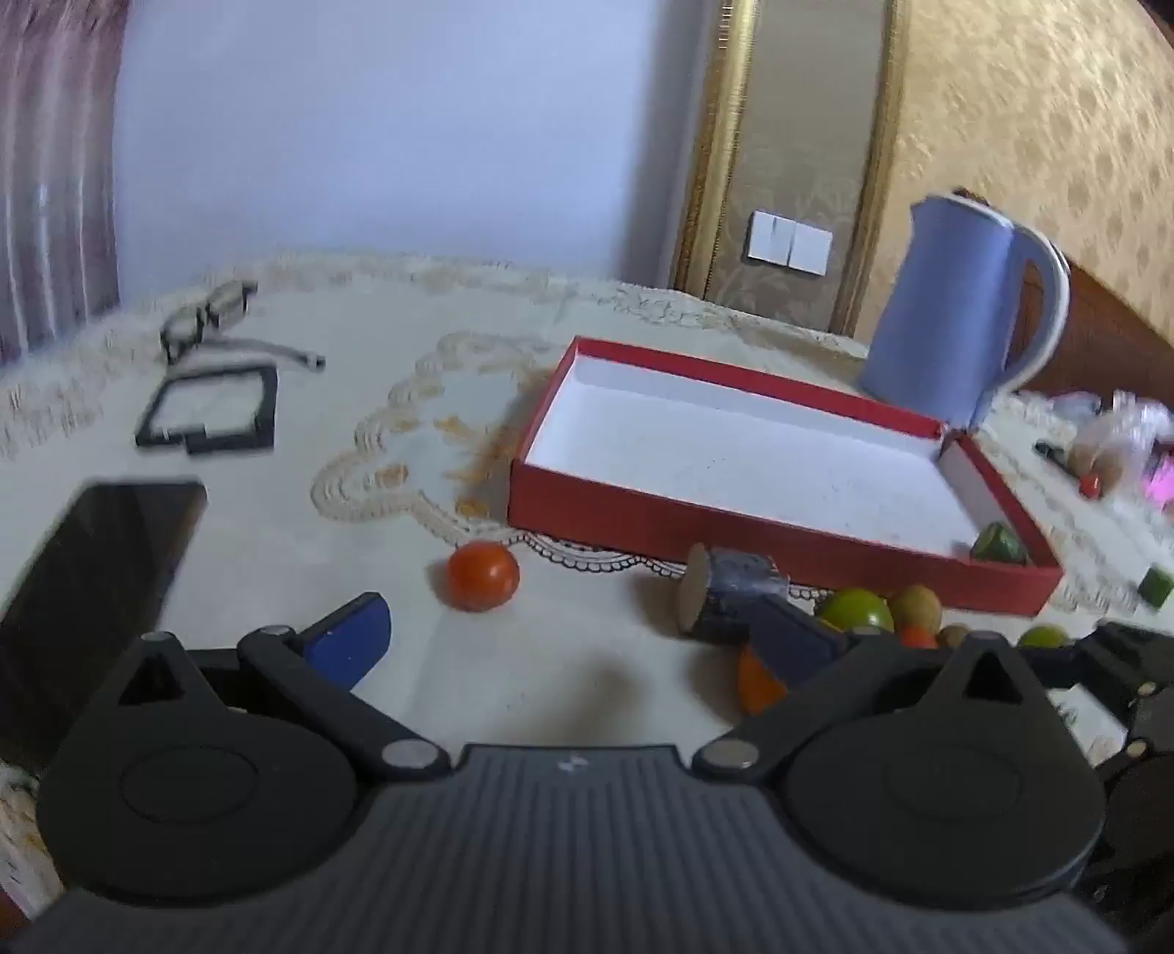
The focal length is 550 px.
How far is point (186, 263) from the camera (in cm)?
88.3
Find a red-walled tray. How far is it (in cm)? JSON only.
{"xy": [646, 452], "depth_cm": 32.2}
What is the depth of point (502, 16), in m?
0.742
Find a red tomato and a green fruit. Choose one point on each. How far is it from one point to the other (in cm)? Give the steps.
Red tomato: pixel (483, 571), depth: about 19.0 cm
Green fruit: pixel (853, 607), depth: about 18.4 cm
Gap in the image plane: about 13.9 cm
Depth gap = 19.0 - 18.4 = 0.6 cm
Straight-line distance = sqrt(gap in the image plane^2 + depth gap^2) = sqrt(13.9^2 + 0.6^2) = 13.9 cm
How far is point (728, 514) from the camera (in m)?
0.219
